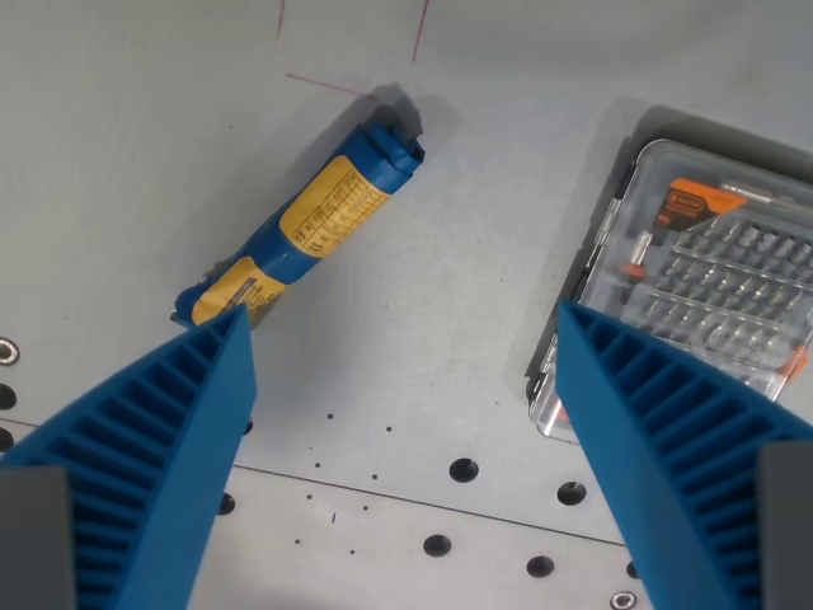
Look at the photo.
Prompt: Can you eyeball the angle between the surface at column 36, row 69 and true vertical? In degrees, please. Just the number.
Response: 90

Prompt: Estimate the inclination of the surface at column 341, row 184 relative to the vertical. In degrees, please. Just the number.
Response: 53

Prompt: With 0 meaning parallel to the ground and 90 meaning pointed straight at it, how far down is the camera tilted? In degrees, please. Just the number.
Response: 64

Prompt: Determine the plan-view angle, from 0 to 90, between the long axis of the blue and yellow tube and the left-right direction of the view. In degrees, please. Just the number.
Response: 43

